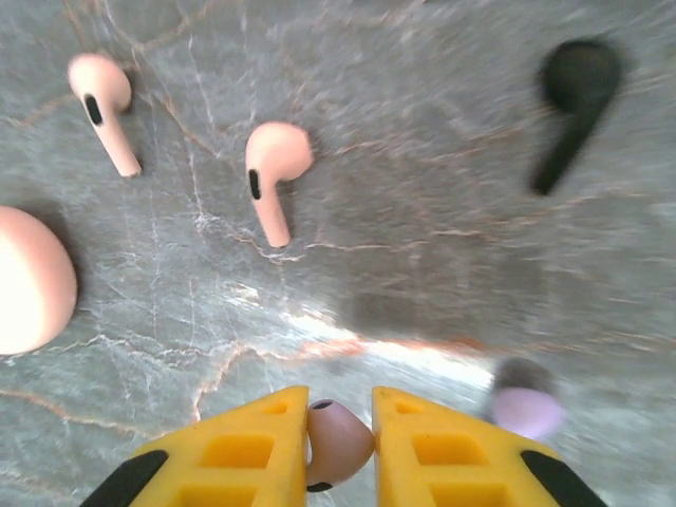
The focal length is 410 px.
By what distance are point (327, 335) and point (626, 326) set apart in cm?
7.7

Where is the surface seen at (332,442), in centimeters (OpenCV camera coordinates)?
(-0.2, 3.9, 8.3)

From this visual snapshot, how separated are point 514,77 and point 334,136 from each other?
0.045 meters

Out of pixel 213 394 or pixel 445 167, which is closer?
pixel 445 167

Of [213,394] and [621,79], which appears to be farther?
[213,394]

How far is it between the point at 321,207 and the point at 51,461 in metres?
0.160

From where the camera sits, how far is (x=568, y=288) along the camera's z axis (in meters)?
0.102

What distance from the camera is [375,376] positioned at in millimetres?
121

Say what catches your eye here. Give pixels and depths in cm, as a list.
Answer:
- pinkish-white earbud [336,444]: 8.3 cm

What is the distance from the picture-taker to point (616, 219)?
95 millimetres

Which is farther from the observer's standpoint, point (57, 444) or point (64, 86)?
point (57, 444)

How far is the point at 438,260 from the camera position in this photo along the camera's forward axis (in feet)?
0.355

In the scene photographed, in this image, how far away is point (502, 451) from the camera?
6.3 centimetres

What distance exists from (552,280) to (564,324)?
12 millimetres

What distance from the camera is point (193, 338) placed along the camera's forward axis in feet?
0.440

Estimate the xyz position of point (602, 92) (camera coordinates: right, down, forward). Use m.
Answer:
(0.053, -0.032, 0.083)

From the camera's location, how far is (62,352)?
0.495ft

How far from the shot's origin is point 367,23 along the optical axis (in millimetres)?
99
